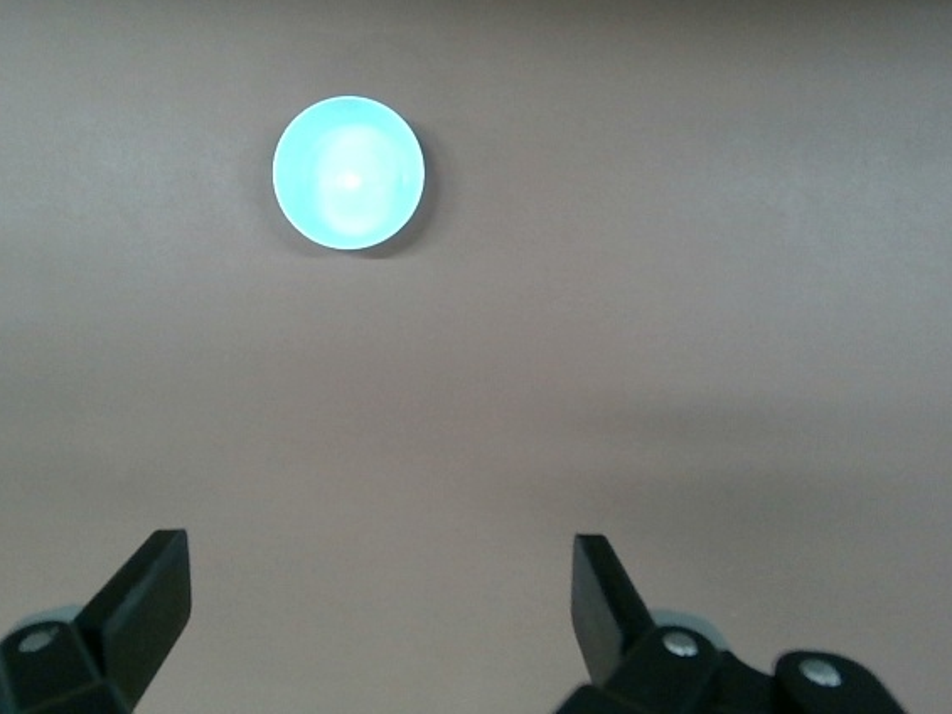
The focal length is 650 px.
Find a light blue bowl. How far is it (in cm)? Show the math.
Location: (349, 167)
Edge pixels: (348, 96), (348, 248)
Span in pixels = 248 - 96 = 152 px
Physical span: about 12.2 cm
Distance = focal length * physical span / span in pixels = 650 * 12.2 / 152 = 52.2 cm
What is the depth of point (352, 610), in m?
0.584
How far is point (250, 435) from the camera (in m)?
0.576
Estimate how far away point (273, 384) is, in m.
0.572
